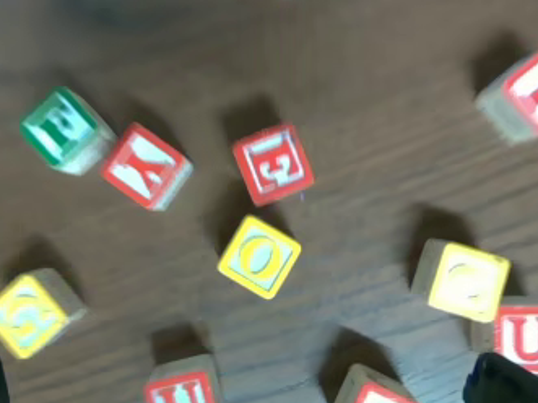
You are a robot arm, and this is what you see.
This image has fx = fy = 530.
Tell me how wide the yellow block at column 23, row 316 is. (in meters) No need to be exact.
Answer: 0.03 meters
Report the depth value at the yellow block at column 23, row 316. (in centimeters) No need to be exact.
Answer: 25 centimeters
